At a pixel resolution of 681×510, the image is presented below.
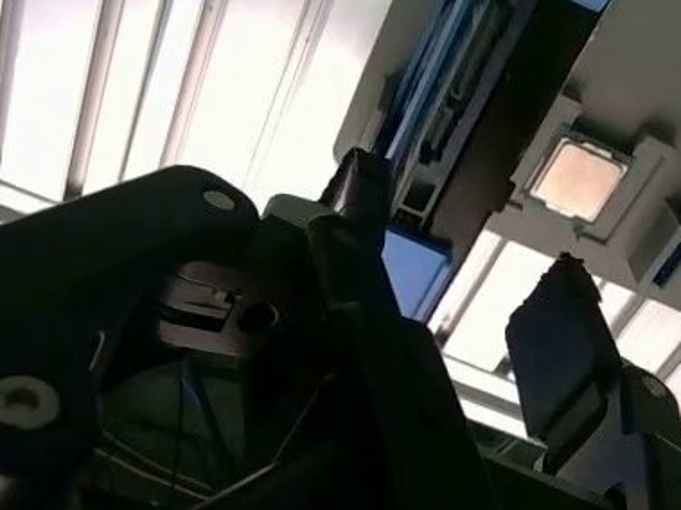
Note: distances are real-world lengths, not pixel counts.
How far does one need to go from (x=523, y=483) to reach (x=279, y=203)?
6.0 centimetres

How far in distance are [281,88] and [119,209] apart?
23.8cm

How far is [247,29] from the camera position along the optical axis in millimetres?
314

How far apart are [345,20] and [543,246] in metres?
0.138

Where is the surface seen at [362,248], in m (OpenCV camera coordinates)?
(0.004, -0.001, 0.112)

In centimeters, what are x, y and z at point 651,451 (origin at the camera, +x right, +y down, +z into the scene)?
(4.2, 2.6, 9.1)

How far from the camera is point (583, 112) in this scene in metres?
0.299

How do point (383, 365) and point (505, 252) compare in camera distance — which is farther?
point (505, 252)

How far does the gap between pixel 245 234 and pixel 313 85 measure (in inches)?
8.99

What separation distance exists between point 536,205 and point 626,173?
42 millimetres

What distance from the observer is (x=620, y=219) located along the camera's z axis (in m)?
0.312

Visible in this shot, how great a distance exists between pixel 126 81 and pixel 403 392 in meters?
0.288

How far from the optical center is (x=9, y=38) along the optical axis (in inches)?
13.08

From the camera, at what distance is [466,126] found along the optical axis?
159 mm

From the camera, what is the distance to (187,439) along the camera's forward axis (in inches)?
62.74

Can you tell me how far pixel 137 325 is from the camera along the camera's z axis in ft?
0.318

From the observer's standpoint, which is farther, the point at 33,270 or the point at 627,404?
the point at 627,404

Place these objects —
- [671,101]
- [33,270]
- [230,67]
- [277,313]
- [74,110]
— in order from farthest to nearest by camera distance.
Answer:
[74,110] > [230,67] > [671,101] > [277,313] > [33,270]

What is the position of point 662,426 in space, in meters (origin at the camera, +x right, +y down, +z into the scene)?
(0.049, 0.026, 0.104)

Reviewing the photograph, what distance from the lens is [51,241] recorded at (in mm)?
86

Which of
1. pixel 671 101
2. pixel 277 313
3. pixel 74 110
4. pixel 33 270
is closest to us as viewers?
pixel 33 270

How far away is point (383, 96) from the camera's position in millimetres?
312
